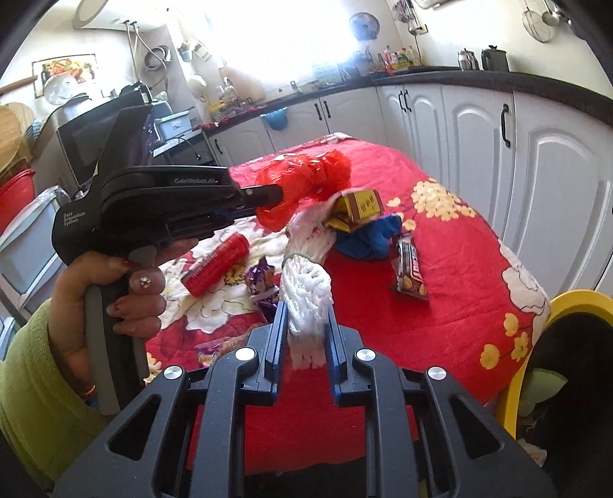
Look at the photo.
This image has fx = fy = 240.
Operator: Compare the depth of the red cylindrical can at <217, 264> and the crumpled blue bag at <368, 238>; which is closer to the camera?
Robot: crumpled blue bag
Operator: Which is nearer in depth, the surface at <359, 437> or the brown snack bar wrapper at <410, 268>?
Robot: surface at <359, 437>
Operator: Between the surface at <284, 144> and the tabletop at <452, 268>, which is further from where the shot was taken?
Robot: surface at <284, 144>
